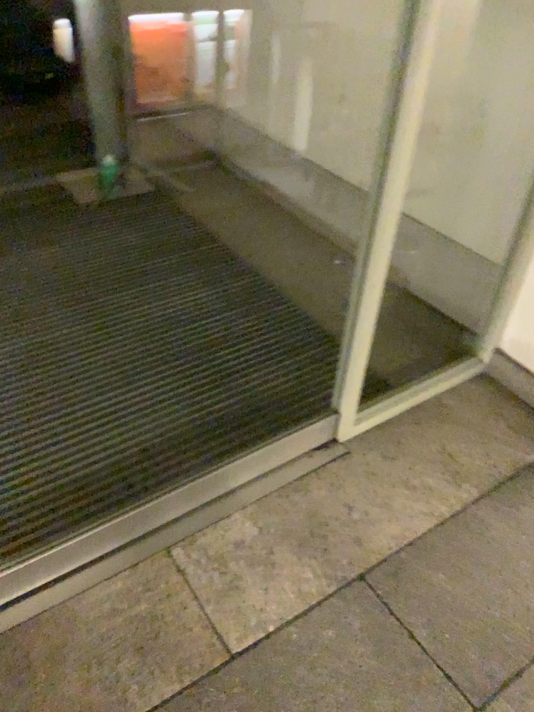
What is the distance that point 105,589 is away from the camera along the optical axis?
1363 millimetres

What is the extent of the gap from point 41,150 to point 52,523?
2583 millimetres

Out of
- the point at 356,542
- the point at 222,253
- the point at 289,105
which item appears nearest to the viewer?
the point at 356,542

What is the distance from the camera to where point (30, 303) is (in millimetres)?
2236

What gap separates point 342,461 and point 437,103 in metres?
0.97

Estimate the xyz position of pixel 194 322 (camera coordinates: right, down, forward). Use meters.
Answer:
(-0.26, -0.10, 2.21)

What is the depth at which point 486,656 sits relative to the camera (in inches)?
51.1

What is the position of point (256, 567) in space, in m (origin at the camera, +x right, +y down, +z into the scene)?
(-0.02, 0.53, 1.43)

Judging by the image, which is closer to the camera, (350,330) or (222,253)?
(350,330)

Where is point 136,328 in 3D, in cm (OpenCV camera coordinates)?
(-47, -7, 216)

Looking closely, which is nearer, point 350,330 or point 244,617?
point 244,617

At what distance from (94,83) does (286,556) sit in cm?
236

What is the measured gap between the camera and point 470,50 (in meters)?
1.94

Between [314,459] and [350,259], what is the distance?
1175mm

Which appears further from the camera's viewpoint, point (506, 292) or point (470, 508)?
point (506, 292)

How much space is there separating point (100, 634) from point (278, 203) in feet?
7.38

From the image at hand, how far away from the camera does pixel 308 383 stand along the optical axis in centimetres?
198

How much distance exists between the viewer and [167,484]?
155 centimetres

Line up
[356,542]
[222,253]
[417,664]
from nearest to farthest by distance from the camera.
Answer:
1. [417,664]
2. [356,542]
3. [222,253]

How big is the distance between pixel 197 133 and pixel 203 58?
0.42 m

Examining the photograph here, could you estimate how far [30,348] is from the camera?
6.70ft

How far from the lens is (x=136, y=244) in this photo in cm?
262

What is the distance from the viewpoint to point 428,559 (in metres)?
1.48
